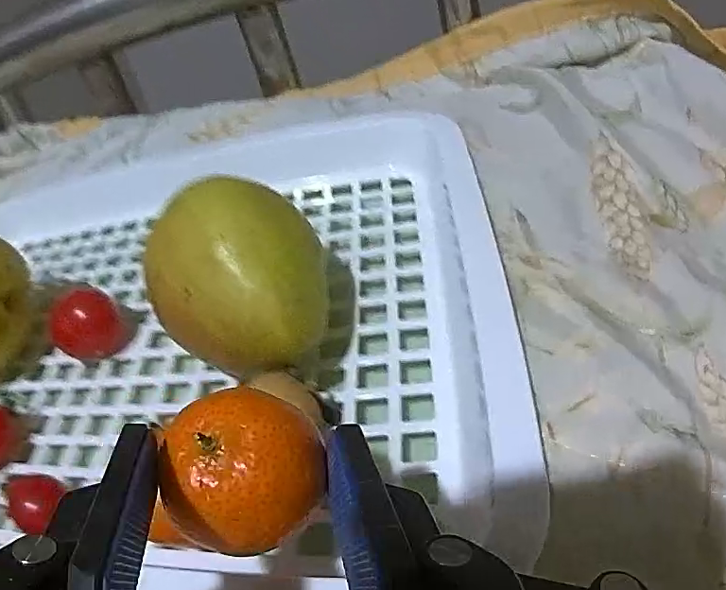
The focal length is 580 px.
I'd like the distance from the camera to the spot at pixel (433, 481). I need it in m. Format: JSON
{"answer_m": 0.174}

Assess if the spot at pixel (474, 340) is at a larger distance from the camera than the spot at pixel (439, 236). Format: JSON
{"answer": false}

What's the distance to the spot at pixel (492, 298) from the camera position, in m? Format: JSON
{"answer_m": 0.193}

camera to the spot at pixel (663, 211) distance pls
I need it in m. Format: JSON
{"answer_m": 0.241}

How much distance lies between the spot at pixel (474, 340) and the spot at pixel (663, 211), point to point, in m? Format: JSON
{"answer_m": 0.127}

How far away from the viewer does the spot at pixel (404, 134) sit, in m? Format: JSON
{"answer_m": 0.300}

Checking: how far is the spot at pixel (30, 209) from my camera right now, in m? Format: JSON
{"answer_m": 0.331}

